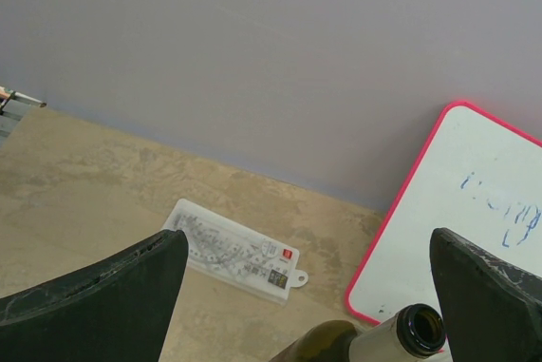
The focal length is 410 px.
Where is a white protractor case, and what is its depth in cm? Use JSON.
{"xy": [236, 255], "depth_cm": 51.6}
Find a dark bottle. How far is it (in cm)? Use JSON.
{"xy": [340, 360], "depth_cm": 27.6}
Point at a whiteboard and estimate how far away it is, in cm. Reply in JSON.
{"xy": [494, 186], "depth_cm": 50.2}
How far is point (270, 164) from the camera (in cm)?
60.0
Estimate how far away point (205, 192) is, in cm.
55.3
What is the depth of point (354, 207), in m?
0.65
